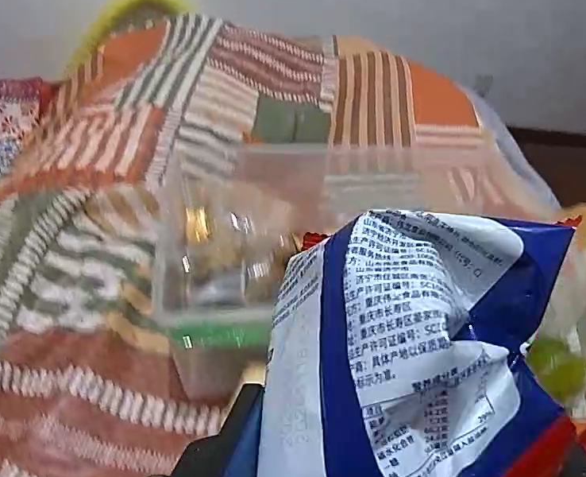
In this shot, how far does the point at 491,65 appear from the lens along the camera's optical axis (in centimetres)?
178.5

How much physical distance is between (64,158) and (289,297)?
1.582 feet

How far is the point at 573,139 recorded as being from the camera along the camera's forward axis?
83.33 inches

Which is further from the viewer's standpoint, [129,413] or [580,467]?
[129,413]

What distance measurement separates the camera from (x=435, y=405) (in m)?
0.082

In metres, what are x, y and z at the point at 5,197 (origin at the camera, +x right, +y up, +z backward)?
(-0.252, 0.038, -0.369)

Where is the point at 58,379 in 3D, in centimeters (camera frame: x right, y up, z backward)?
(-14.5, -8.0, -26.2)

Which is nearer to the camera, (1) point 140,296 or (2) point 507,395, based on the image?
(2) point 507,395

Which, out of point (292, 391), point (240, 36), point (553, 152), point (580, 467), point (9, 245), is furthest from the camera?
point (553, 152)

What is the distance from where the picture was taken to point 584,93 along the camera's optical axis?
6.412 ft

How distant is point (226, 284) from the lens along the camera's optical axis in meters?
0.257

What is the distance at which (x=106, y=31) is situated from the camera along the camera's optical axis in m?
1.397

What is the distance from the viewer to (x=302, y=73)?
0.729 metres

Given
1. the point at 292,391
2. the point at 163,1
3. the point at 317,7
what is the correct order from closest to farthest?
the point at 292,391 → the point at 163,1 → the point at 317,7

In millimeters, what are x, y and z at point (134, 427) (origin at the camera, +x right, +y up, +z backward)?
(-94, -103, -253)

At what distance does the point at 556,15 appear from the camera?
166.0 cm

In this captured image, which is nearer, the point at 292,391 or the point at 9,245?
the point at 292,391

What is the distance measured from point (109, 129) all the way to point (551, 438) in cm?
56.7

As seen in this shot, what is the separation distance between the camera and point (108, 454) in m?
0.237

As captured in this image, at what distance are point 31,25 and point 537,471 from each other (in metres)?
1.690

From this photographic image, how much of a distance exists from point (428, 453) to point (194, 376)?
20.3 cm

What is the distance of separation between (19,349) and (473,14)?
1829 mm

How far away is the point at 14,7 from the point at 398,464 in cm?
167.8
